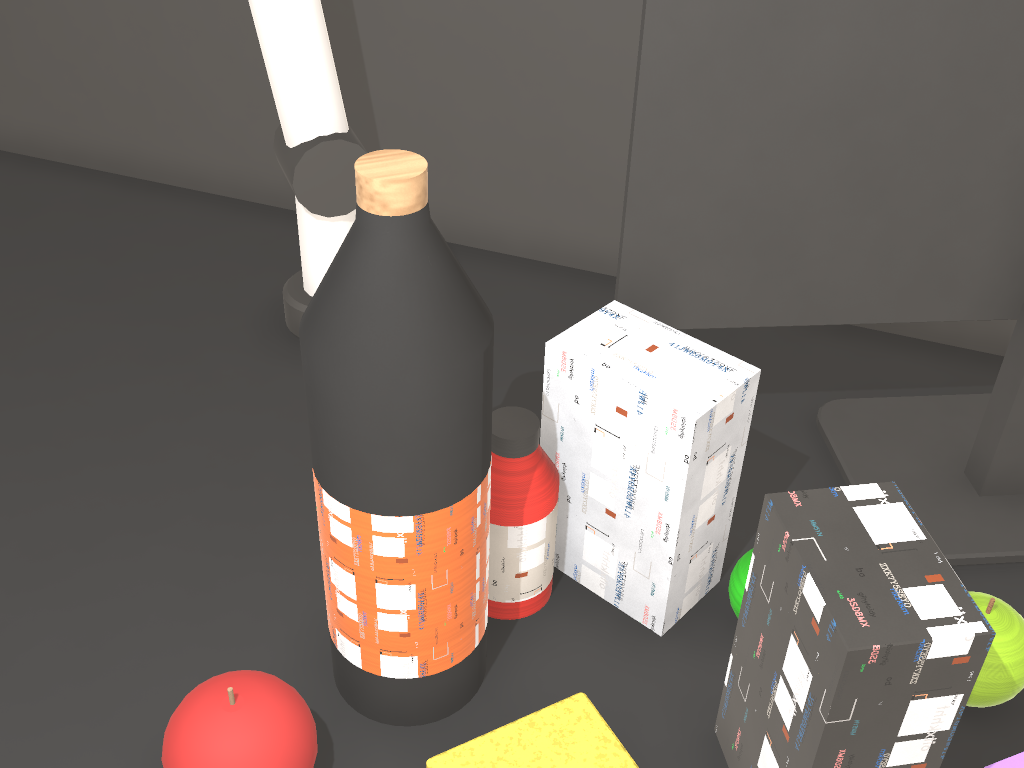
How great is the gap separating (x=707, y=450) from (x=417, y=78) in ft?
1.657

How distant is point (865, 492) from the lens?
1.684 feet

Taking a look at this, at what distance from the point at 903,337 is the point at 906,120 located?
352mm

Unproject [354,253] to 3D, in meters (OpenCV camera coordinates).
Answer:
(-0.066, -0.055, 0.471)

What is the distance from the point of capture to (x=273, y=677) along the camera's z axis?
1.843ft

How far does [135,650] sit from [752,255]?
0.427 m

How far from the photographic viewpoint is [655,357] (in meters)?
0.612

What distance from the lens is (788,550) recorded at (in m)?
0.490

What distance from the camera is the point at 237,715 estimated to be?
531mm

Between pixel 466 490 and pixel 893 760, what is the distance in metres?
0.224

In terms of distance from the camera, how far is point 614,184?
953mm

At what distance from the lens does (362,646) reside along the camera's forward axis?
0.579m

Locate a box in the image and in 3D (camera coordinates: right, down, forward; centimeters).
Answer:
(848,638), at (13.3, 10.0, 44.3)

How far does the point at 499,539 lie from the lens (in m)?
0.635

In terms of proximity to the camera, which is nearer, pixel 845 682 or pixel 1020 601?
pixel 845 682

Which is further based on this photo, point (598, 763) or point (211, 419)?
point (211, 419)

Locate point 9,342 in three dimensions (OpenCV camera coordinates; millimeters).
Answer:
(-400, -33, 893)

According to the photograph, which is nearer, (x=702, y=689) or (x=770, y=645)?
(x=770, y=645)
